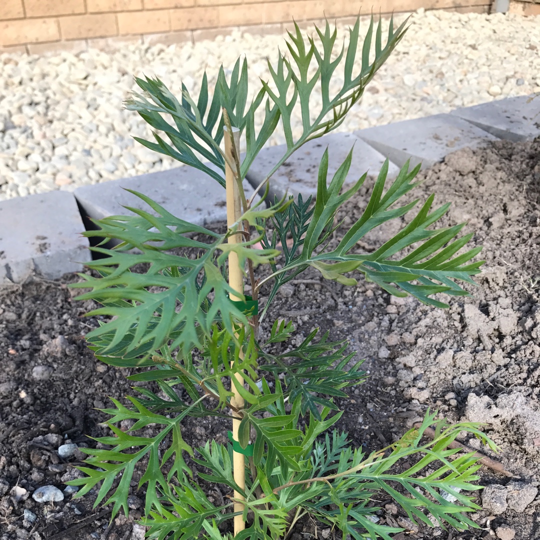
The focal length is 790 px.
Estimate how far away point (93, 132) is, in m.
2.50
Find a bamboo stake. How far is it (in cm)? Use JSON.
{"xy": [240, 288], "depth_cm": 87.3}
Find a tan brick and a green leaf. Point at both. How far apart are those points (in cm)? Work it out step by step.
Tan brick: at (88, 26), depth ≈ 298.7 cm
Green leaf: at (384, 261), depth ≈ 84.4 cm
Difference in the image plane ≈ 122.3 cm
Depth difference = 298.7 - 84.4 = 214.3 cm
Straight-line distance = sqrt(difference in the image plane^2 + depth difference^2) = sqrt(122.3^2 + 214.3^2) = 246.7 cm
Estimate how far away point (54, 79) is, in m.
2.78
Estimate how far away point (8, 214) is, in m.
1.81
